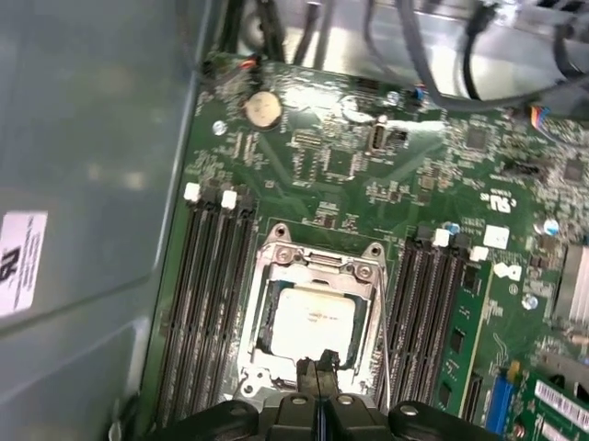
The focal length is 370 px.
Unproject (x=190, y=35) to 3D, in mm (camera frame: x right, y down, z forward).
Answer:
(-54, -101, 192)

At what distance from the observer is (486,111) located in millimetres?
209

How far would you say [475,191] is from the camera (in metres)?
0.21

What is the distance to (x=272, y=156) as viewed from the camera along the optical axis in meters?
0.21

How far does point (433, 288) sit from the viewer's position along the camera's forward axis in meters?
0.21

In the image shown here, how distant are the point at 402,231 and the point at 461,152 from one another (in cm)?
5.7

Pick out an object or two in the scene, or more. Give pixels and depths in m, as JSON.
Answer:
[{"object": "socket", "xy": [318, 265], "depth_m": 0.207}]

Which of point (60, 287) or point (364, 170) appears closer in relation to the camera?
point (60, 287)

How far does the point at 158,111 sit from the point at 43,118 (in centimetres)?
7.6

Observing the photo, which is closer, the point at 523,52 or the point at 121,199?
the point at 121,199

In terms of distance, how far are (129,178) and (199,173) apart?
59mm

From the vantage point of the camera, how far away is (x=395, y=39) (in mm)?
224

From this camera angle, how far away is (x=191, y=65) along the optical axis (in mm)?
185

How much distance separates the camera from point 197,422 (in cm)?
9.5

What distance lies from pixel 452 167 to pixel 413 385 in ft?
0.42

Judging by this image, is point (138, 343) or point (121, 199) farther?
point (138, 343)

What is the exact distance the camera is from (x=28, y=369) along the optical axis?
118 millimetres

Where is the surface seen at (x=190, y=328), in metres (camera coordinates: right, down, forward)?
(-0.059, 0.060, 0.211)
